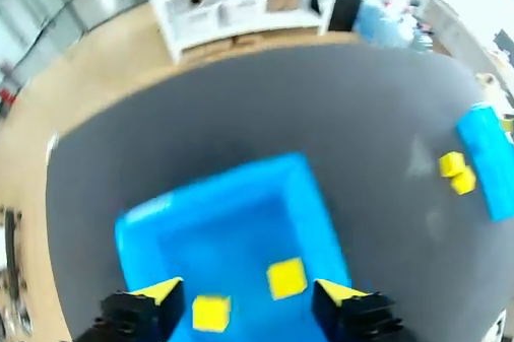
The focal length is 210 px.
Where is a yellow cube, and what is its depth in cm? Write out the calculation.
Position in the image: (285, 276)
Edge pixels: (269, 283), (304, 274)
Size in the image = sqrt((304 - 269)^2 + (283 - 274)^2) = 36 px
Real size ≈ 3.4 cm
Depth = focal length * real size / size in the image = 210 * 3.4 / 36 = 19.8 cm
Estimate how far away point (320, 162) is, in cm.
24.1
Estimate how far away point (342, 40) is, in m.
1.190
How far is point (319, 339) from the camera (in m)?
0.196
